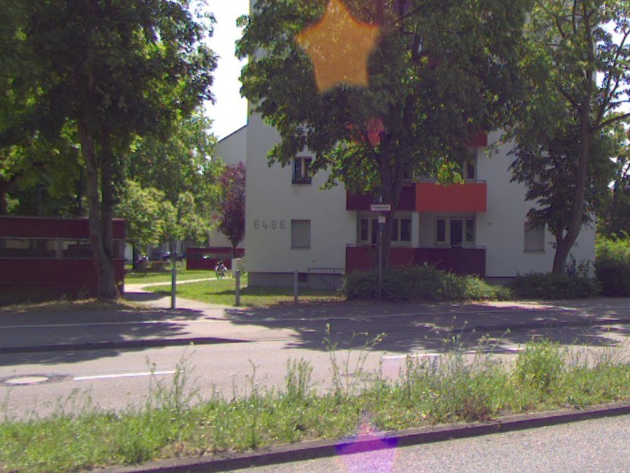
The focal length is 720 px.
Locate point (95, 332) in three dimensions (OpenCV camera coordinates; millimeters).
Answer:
(-3337, 1417, 11383)

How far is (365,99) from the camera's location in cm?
1659

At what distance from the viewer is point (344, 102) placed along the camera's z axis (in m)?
18.8

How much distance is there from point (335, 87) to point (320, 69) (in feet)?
2.63

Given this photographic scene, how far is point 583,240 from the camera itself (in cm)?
2907

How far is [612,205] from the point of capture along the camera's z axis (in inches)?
2388

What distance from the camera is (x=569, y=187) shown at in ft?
77.6

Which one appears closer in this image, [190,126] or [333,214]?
[333,214]

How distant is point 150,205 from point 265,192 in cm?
1850

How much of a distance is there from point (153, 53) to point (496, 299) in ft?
32.4

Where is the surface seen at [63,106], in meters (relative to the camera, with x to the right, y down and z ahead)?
(-6.66, -3.33, 19.91)

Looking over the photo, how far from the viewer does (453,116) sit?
1863 cm

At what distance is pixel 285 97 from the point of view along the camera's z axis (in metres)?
20.3

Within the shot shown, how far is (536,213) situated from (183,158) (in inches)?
1796

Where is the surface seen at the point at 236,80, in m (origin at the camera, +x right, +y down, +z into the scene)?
(-2.25, -4.42, 21.45)

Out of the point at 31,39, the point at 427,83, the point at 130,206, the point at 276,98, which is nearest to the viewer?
the point at 31,39

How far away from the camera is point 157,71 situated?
62.6ft

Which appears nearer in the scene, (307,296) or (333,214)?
(307,296)

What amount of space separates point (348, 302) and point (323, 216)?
48.5ft

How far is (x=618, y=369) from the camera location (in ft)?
22.5

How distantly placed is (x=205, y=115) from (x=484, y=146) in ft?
140

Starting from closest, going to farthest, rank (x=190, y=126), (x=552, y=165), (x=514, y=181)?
(x=552, y=165) → (x=514, y=181) → (x=190, y=126)
